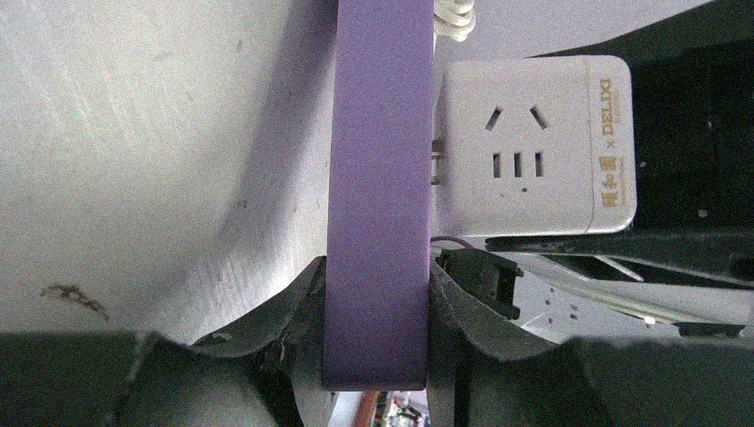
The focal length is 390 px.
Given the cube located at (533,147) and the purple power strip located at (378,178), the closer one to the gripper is the purple power strip.
